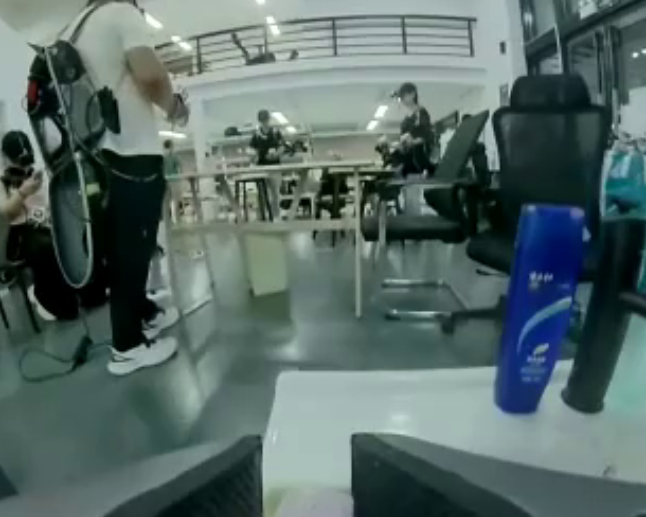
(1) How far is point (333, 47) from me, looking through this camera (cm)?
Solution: 499.0
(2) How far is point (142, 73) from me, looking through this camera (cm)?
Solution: 91.1
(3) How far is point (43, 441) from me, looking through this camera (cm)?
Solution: 67.5
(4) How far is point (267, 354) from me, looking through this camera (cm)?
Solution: 121.8
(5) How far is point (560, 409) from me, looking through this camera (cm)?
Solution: 24.9
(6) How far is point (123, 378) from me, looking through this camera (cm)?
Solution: 102.8
